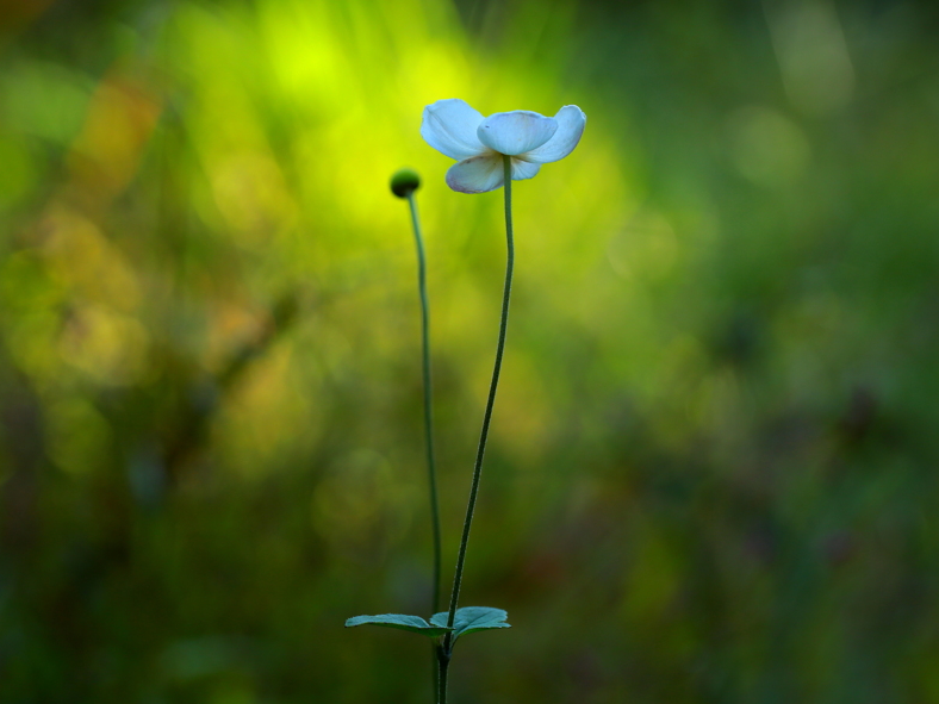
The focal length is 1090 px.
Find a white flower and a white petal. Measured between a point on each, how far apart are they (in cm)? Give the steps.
White flower: at (497, 142), depth ~ 36.6 cm
White petal: at (516, 130), depth ~ 36.0 cm
Gap across the image ~ 0.7 cm
Depth gap = 36.6 - 36.0 = 0.6 cm
Straight-line distance = sqrt(gap across the image**2 + depth gap**2) = sqrt(0.7**2 + 0.6**2) = 0.9 cm
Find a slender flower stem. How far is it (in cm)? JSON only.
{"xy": [429, 416], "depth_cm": 34.6}
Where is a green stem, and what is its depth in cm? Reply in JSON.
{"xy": [484, 434], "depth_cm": 32.0}
